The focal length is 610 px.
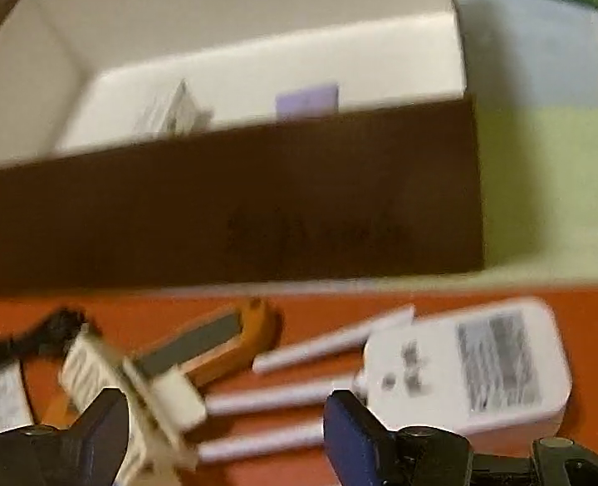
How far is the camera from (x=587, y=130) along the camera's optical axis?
1.154 feet

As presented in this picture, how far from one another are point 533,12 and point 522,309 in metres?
0.278

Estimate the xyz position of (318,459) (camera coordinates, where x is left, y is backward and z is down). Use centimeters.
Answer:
(-1.1, -27.9, 10.1)

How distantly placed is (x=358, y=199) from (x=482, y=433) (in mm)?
115

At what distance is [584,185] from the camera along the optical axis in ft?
1.081

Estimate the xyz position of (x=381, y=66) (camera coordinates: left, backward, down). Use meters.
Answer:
(-0.061, -0.436, -0.127)

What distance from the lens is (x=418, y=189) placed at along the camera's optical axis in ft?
0.878

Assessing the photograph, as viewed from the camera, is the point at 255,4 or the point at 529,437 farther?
the point at 255,4

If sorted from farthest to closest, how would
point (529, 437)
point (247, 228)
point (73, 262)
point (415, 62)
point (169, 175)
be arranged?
point (415, 62)
point (73, 262)
point (247, 228)
point (169, 175)
point (529, 437)

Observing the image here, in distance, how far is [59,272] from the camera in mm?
363

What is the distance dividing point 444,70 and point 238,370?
0.817 feet

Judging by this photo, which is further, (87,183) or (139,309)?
(139,309)

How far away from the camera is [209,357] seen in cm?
31.0

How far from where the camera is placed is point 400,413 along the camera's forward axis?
0.249 metres

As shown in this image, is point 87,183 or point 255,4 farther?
point 255,4

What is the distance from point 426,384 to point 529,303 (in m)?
0.059

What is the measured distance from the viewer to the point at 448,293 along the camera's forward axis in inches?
12.43

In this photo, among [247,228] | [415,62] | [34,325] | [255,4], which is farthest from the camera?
[255,4]

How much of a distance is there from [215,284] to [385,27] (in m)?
0.249

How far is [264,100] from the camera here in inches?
17.59

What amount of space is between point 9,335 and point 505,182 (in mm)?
312

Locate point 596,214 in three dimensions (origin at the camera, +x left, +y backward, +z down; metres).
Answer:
(-0.164, -0.315, -0.016)

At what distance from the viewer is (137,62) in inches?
20.56
